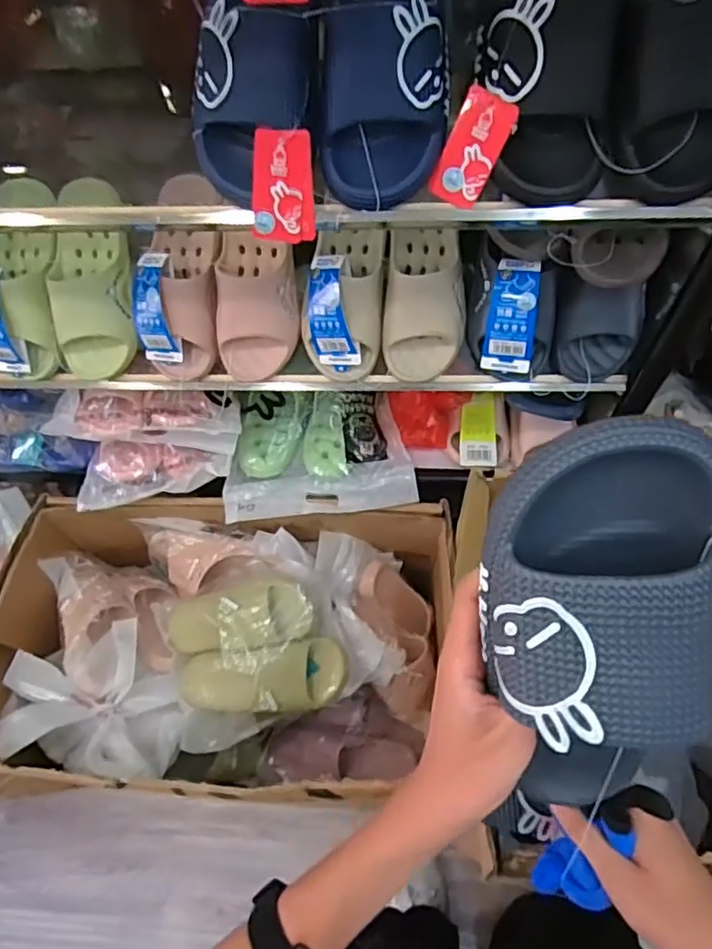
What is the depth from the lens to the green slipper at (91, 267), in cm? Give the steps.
Edges: (79, 178), (97, 381)
Actual span across the view ≈ 26.3 cm
Span in pixels = √((97 − 79)² + (381 − 178)²) = 204 px
Focal length ≈ 620 px
Depth = focal length × actual span ÷ span in pixels = 620 × 26.3 ÷ 204 = 79.9 cm
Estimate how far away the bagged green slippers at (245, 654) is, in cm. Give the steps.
Edges: (170, 645), (339, 646)
Actual span across the view ≈ 27.3 cm
Span in pixels = √((339 − 170)² + (646 − 645)²) = 169 px
Depth = focal length × actual span ÷ span in pixels = 620 × 27.3 ÷ 169 = 100.2 cm
